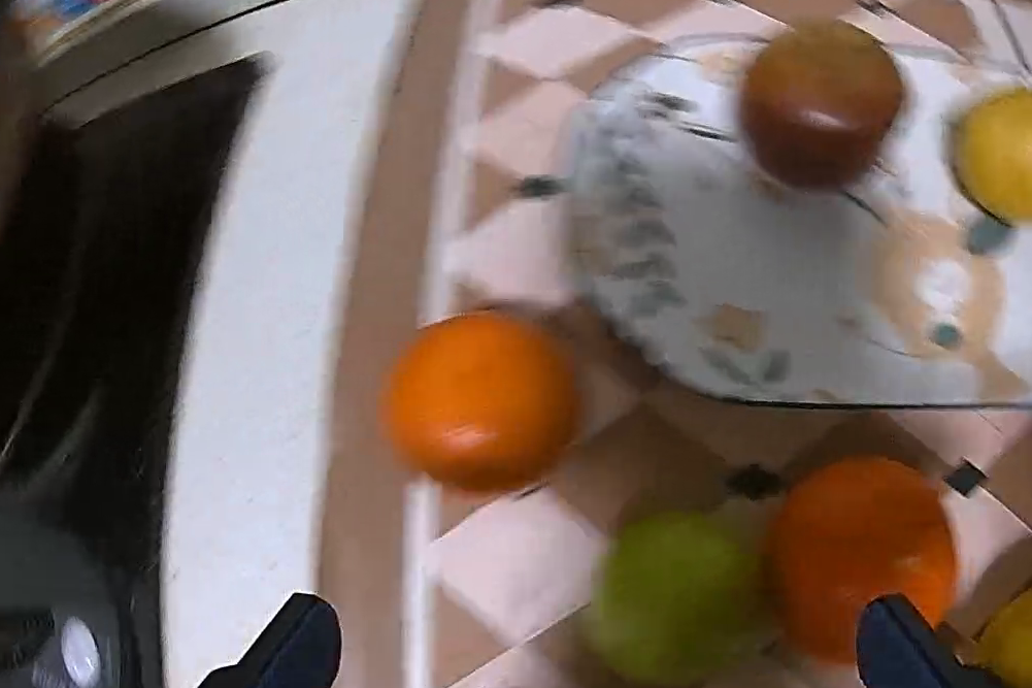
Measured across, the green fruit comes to 2.1 inches.
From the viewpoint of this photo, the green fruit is 6.4 inches away.
